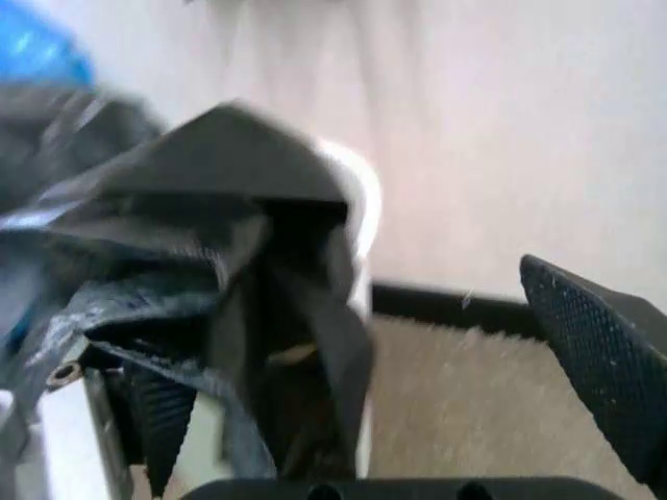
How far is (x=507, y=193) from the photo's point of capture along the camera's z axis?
0.435 meters

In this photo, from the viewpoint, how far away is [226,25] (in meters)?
0.470

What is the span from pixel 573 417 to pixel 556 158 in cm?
23.9

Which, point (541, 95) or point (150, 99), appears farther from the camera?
point (150, 99)

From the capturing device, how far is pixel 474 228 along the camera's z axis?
18.48 inches

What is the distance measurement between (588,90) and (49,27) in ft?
2.593

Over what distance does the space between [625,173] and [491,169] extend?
0.140 metres

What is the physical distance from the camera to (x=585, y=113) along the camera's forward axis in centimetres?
37.0

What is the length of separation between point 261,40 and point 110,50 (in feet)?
0.932

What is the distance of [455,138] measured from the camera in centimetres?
42.8

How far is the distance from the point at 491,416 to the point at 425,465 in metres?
0.101

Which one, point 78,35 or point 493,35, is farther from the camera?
point 78,35

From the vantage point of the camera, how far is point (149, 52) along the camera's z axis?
1.733ft

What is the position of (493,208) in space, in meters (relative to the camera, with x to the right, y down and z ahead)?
(0.217, -0.043, 0.449)

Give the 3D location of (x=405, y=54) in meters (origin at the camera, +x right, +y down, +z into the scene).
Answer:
(0.091, -0.180, 0.409)

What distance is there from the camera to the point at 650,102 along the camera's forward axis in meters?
0.347

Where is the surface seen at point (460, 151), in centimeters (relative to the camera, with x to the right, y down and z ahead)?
(16.6, -9.7, 43.3)

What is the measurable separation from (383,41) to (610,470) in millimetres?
451

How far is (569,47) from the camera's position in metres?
0.351

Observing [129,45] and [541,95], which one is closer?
[541,95]

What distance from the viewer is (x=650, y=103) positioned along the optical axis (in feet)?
1.139
